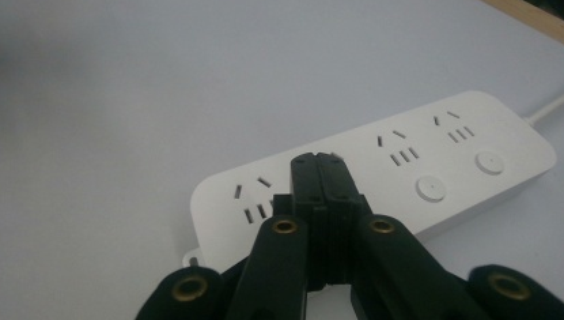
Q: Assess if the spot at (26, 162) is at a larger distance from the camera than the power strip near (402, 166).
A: Yep
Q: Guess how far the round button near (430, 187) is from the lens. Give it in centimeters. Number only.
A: 14.9
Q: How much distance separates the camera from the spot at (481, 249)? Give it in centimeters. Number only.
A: 16.5
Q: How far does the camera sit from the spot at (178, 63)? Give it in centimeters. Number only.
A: 24.6
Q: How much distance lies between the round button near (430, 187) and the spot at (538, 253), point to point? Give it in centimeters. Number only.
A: 8.2
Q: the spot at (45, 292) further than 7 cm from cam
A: Yep
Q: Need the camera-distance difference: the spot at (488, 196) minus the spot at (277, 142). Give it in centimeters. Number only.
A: -5.4
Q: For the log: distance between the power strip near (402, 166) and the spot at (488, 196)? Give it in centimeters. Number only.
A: 4.4
